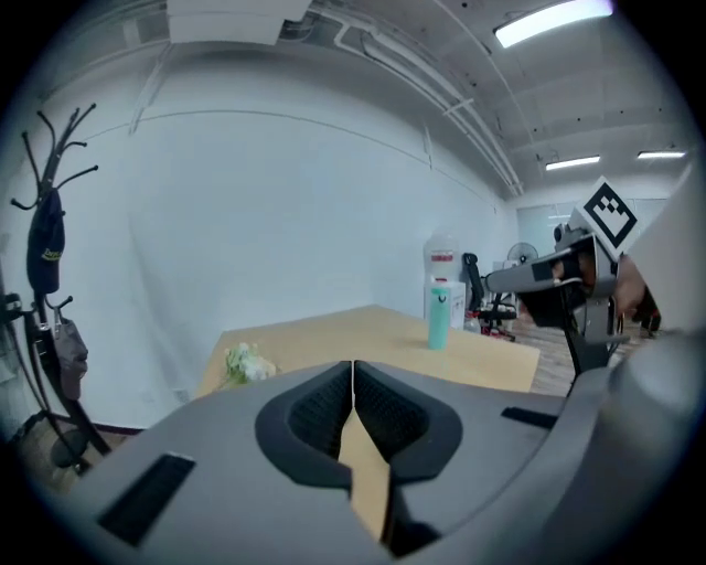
> Which of these two is further from the camera: the spot at (468, 253), the spot at (477, 355)? Tell me briefly.
the spot at (468, 253)
> Need the closer of the spot at (235, 260) and the plain white wall at pixel (288, 211) to the camera. Tell me briefly.
The spot at (235, 260), it seems.
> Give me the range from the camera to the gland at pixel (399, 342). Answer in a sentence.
The camera can't see the gland from here.
